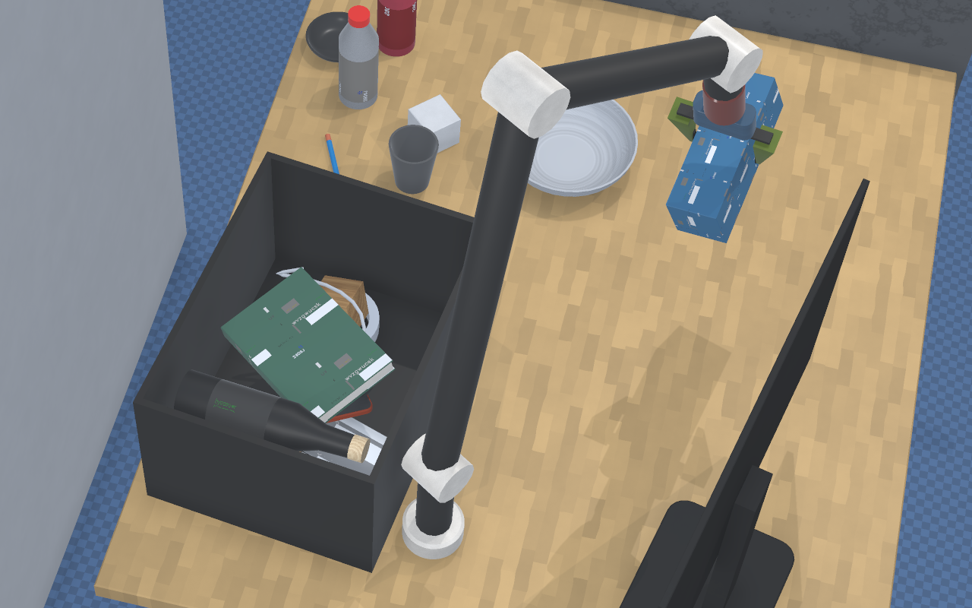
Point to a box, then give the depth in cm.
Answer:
(721, 170), 247.9 cm

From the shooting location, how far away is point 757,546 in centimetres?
261.4

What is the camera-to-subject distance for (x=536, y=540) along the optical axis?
102.87 inches

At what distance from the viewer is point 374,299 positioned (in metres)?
2.801

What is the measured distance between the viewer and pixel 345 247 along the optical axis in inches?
108.29

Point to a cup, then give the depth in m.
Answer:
[413,157], 2.917 m

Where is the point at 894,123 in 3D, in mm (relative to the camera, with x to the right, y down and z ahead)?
(589, -260, 3029)

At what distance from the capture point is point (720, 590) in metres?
2.501

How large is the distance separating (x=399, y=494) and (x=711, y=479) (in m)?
0.405

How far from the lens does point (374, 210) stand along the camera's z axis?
2663 millimetres

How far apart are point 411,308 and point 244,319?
0.290m

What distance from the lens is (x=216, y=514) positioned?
2.595m

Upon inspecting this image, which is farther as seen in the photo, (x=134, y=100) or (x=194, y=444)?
(x=134, y=100)

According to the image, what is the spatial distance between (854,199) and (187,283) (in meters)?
1.806

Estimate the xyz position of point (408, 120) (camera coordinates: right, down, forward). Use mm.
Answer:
(-109, -257, 2944)

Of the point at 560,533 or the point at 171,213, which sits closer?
the point at 560,533

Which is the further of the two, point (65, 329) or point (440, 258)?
point (65, 329)

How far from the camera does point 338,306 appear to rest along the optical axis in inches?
101.54

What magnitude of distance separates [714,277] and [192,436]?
791 mm
